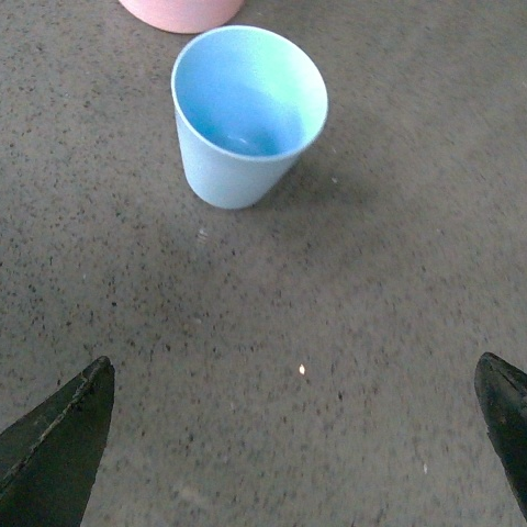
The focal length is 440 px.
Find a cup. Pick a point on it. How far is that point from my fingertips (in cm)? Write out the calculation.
Where the fingertips would meet: at (291, 367), depth ≈ 10.0 cm
Cup: at (248, 90), depth ≈ 24.9 cm
Ahead = object depth − fingertip depth = 24.9 − 10.0 = 14.9 cm
Right of the fingertips ≈ -1.3 cm
Down from the fingertips ≈ -12.4 cm
Straight-line distance = √(ahead² + right² + down²) = √(14.9² + (-1.3)² + (-12.4)²) = 19.4 cm
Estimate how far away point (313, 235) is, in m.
0.29
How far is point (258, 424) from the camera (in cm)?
24.5
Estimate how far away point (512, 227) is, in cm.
32.6
